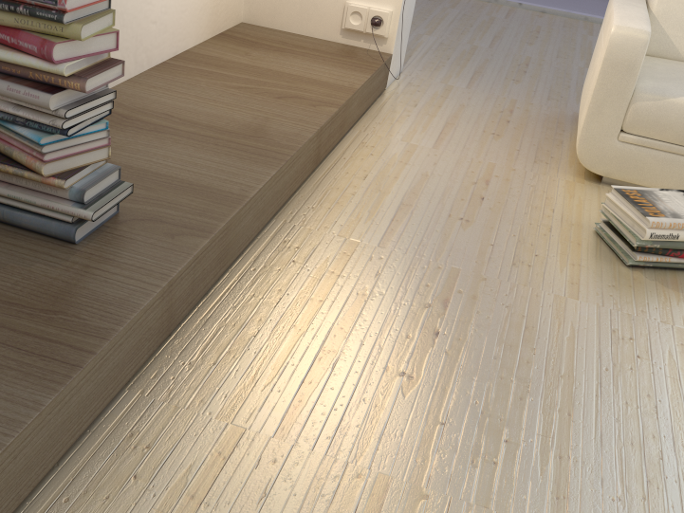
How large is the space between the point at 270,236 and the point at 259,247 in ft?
0.27

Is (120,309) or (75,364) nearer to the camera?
(75,364)

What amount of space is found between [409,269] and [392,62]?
1.67 metres

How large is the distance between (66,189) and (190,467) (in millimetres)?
677

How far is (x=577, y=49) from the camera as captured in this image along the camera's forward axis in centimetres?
503

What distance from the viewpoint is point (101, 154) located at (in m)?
1.88

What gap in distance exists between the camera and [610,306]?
7.60ft

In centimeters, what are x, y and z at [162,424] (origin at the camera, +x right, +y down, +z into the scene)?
(-35, 32, 161)

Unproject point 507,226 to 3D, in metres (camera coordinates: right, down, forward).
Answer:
(0.52, -0.10, 2.67)

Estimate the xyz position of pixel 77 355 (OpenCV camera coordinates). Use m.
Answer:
(-0.48, 0.18, 1.49)

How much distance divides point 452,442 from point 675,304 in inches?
39.3

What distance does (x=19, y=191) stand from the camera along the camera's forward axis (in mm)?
1832

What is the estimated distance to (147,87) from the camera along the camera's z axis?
2.82 metres

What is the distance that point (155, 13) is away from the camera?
115 inches

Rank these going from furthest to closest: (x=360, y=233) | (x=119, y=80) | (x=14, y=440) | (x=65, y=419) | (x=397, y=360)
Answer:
(x=119, y=80) > (x=360, y=233) > (x=397, y=360) > (x=65, y=419) > (x=14, y=440)

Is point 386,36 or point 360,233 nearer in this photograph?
point 360,233

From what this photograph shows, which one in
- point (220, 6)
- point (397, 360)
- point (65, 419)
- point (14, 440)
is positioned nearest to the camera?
point (14, 440)

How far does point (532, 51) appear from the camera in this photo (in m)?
4.82

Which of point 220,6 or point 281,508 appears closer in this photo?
point 281,508

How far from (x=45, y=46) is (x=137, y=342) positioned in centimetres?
62

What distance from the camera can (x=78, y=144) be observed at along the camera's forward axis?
71.3 inches

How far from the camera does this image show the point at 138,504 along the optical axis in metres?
1.43

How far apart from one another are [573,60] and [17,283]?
3849 mm
